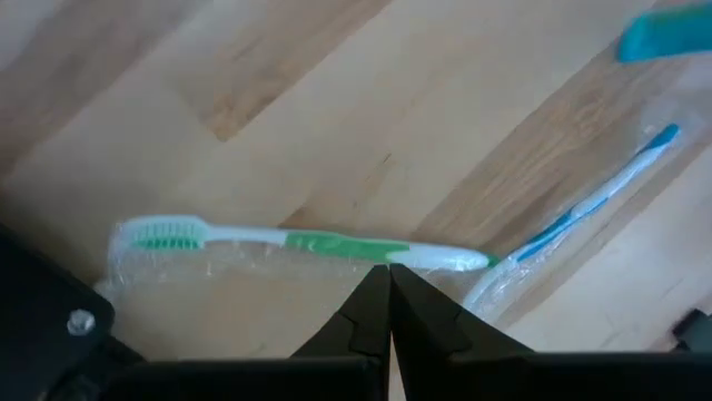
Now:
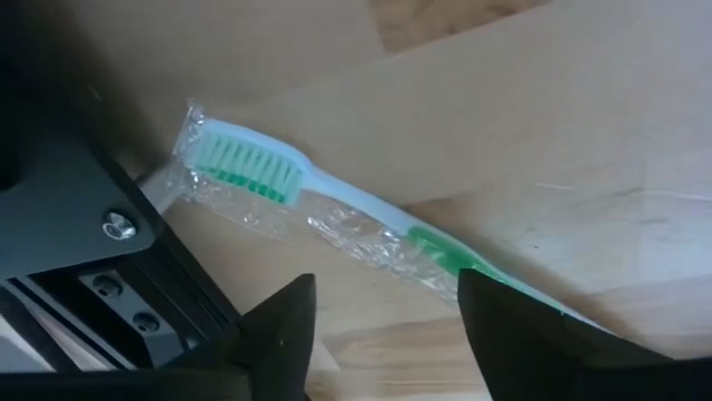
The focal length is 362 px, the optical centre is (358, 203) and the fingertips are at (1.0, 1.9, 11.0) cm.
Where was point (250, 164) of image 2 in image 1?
[166, 235]
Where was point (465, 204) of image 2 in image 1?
[312, 207]
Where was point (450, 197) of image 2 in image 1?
[301, 207]
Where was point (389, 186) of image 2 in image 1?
[262, 215]
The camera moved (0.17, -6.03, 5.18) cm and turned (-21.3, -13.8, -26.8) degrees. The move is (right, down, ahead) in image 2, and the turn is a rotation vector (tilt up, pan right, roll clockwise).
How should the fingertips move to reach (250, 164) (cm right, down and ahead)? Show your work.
In image 1: (166, 235)
Lens distortion: small
Without the rotation = (166, 235) rotated by (21.3, 13.8, 26.8) degrees = (292, 34)
Shift in y = 34 - 164 = -130 px
Pixels from centre = 34 - 203 = -169 px
Depth = (focal length × move down - pixels from centre × move ahead) / shift = (362 × (-6.03) - (-169) × 5.18) / (-130) = (-2182.86 - (-875.42)) / (-130) = -1307.44 / (-130) = 10.1 cm
Right of the camera = (x - centre x) × depth / focal length = (250 - 358) × 10.1 / 362 = -3.0 cm
Down from the camera = (y - centre y) × depth / focal length = (164 - 203) × 10.1 / 362 = -1.1 cm
Offset = (right, down, depth) - fingertips = (-3.0, -1.1, 10.1) - (1.0, 1.9, 11.0) = (-4.0, -3.0, -0.9) cm
Between the fingers? no
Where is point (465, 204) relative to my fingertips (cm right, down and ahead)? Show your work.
In image 1: (312, 207)
Lens distortion: small
Without the rotation = (312, 207) rotated by (21.3, 13.8, 26.8) degrees = (434, 69)
Shift in y = 69 - 204 = -135 px
Pixels from centre = 69 - 203 = -134 px
Depth = (focal length × move down - pixels from centre × move ahead) / shift = (362 × (-6.03) - (-134) × 5.18) / (-135) = (-2182.86 - (-694.12)) / (-135) = -1488.74 / (-135) = 11.0 cm
Right of the camera = (x - centre x) × depth / focal length = (465 - 358) × 11.0 / 362 = 3.3 cm
Down from the camera = (y - centre y) × depth / focal length = (204 - 203) × 11.0 / 362 = 0.0 cm
Offset = (right, down, depth) - fingertips = (3.3, 0.0, 11.0) - (1.0, 1.9, 11.0) = (2.3, -1.9, 0.0) cm
Between the fingers? maybe
